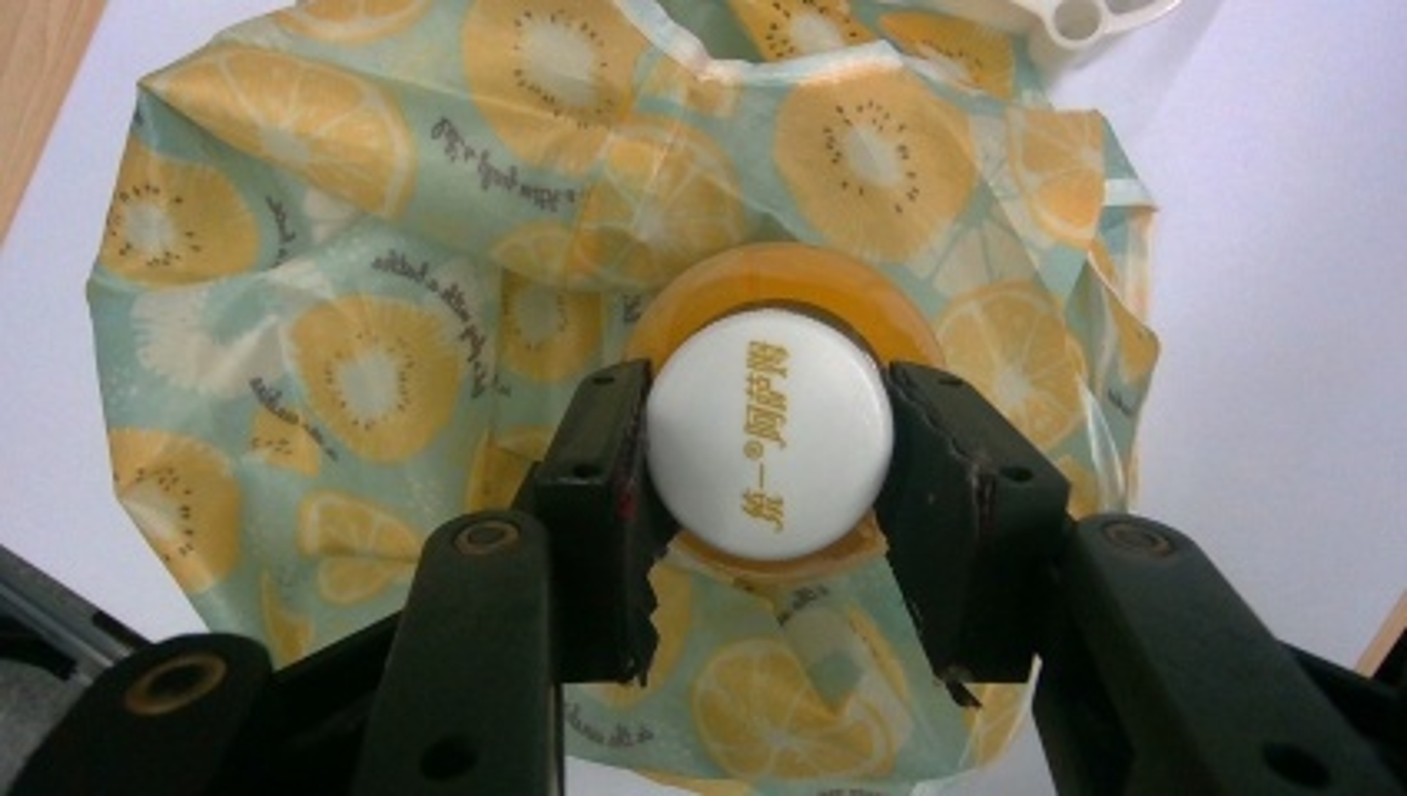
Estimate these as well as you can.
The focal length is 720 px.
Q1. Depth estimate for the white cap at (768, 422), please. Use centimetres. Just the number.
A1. 9

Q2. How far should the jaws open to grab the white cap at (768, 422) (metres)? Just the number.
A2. 0.03

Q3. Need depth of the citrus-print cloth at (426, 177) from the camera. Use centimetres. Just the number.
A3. 17

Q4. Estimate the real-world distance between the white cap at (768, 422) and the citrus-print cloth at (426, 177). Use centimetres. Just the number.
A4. 12

